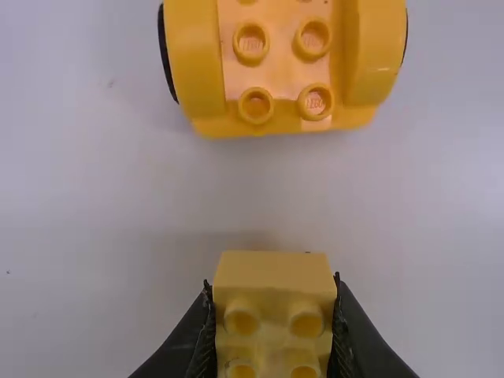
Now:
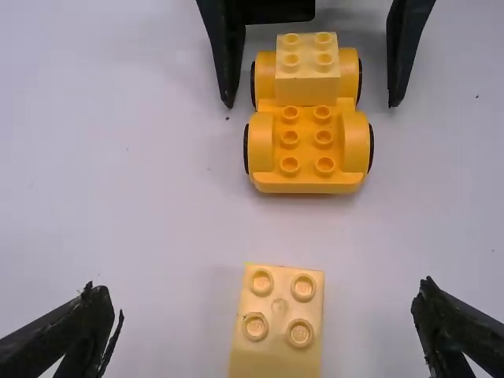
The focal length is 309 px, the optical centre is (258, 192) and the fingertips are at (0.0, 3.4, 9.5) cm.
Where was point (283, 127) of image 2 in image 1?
[235, 12]
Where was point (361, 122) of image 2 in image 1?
[391, 3]
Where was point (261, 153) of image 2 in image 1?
[198, 77]
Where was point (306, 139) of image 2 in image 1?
[282, 40]
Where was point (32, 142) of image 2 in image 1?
out of view
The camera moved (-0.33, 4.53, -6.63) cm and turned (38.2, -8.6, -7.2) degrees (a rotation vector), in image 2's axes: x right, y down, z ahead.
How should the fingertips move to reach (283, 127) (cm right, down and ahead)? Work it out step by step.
Match in image 1: (235, 12)
Lens distortion: small
Corrected for the turn = (235, 12) rotated by (-38.2, 8.6, 7.2) degrees = (291, 237)
Shift in y = 237 - 127 = 110 px
Pixels from centre = 237 - 192 = 45 px
Depth = (focal length * move down - pixels from centre * move ahead) / shift = (309 * 4.53 - 45 * (-6.63)) / 110 = (1399.77 - (-298.35)) / 110 = 1698.12 / 110 = 15.4 cm
Right of the camera = (x - centre x) * depth / focal length = (283 - 258) * 15.4 / 309 = 1.2 cm
Down from the camera = (y - centre y) * depth / focal length = (127 - 192) * 15.4 / 309 = -3.2 cm
From the fingertips = (right, down, depth) - fingertips = (1.2, -3.2, 15.4) - (0.0, 3.4, 9.5) = (1.2, -6.6, 5.9) cm
Between the fingers? no
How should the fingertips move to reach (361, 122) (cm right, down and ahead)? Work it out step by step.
Match in image 1: (391, 3)
Lens distortion: small
Corrected for the turn = (391, 3) rotated by (-38.2, 8.6, 7.2) degrees = (437, 243)
Shift in y = 243 - 122 = 121 px
Pixels from centre = 243 - 192 = 51 px
Depth = (focal length * move down - pixels from centre * move ahead) / shift = (309 * 4.53 - 51 * (-6.63)) / 121 = (1399.77 - (-338.13)) / 121 = 1737.9 / 121 = 14.4 cm
Right of the camera = (x - centre x) * depth / focal length = (361 - 258) * 14.4 / 309 = 4.8 cm
Down from the camera = (y - centre y) * depth / focal length = (122 - 192) * 14.4 / 309 = -3.3 cm
From the fingertips = (right, down, depth) - fingertips = (4.8, -3.3, 14.4) - (0.0, 3.4, 9.5) = (4.8, -6.7, 4.9) cm
Between the fingers? no
